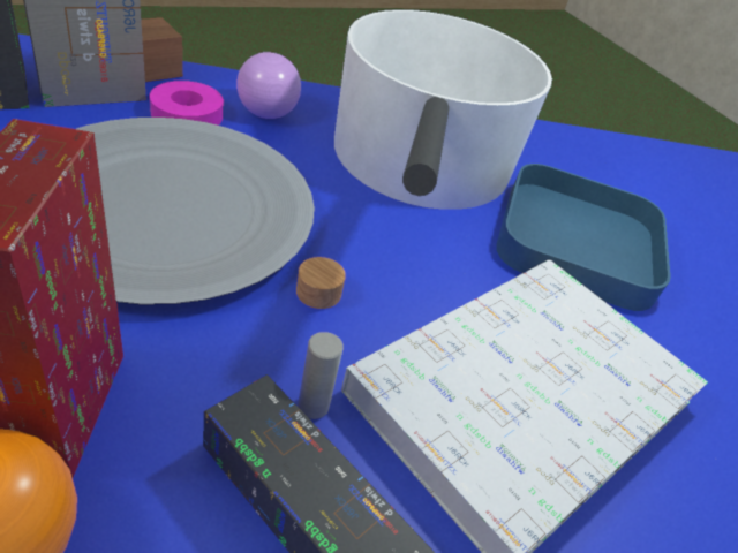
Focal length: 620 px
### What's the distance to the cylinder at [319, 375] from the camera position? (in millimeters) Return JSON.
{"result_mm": 375}

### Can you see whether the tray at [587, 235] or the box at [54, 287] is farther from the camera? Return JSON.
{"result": "tray"}

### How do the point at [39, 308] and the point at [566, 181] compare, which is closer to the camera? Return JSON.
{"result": "point at [39, 308]"}

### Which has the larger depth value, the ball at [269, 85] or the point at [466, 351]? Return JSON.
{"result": "ball at [269, 85]"}

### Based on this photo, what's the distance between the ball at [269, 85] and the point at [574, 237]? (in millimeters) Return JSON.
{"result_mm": 339}

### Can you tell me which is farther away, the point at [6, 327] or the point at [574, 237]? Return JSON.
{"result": "point at [574, 237]"}

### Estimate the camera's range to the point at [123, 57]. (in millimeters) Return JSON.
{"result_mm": 613}

